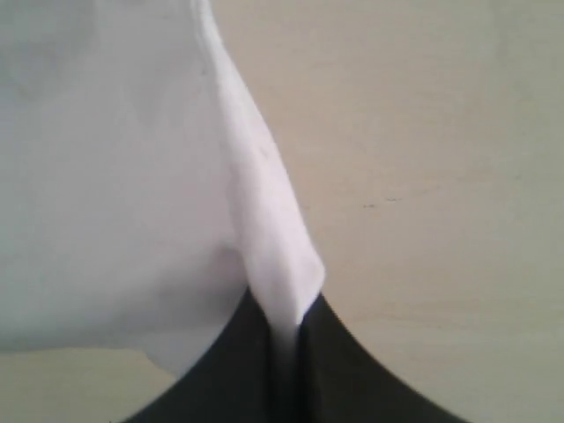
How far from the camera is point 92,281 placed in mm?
264

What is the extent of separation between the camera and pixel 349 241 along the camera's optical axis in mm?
267

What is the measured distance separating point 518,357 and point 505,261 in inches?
2.27

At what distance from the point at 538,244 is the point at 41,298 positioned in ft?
0.990

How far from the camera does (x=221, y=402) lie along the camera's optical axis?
64 mm

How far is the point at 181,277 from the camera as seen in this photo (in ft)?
0.864

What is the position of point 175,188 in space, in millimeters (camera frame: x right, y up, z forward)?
(-65, 3, 268)

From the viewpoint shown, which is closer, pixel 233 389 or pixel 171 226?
pixel 233 389

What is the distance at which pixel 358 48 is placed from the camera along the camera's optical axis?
27.4 cm

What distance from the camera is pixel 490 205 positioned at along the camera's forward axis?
26.9 centimetres

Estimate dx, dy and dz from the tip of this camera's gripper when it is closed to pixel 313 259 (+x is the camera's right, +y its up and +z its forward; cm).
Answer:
(1.8, -0.6, 14.4)

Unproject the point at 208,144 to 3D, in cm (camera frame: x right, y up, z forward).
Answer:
(-4.5, 3.1, 27.0)

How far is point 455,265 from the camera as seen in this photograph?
10.49 inches

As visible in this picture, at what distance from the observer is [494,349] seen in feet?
0.865

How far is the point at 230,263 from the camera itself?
263 mm

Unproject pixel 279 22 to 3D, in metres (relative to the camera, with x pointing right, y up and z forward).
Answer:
(-0.001, 0.108, 0.275)

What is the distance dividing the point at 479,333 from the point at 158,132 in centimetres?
23.1

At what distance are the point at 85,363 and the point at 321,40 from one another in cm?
24.4

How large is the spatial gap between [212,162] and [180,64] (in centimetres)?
6.5

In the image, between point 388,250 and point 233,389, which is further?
point 388,250

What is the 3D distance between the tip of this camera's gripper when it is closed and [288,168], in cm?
15.7

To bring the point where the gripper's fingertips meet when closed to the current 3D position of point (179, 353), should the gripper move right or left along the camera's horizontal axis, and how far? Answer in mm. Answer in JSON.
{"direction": "left", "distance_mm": 62}

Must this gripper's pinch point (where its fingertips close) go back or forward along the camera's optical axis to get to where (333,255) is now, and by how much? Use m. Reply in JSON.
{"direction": "forward", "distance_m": 0.146}

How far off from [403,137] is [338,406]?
0.228m

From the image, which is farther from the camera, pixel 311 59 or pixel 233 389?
pixel 311 59
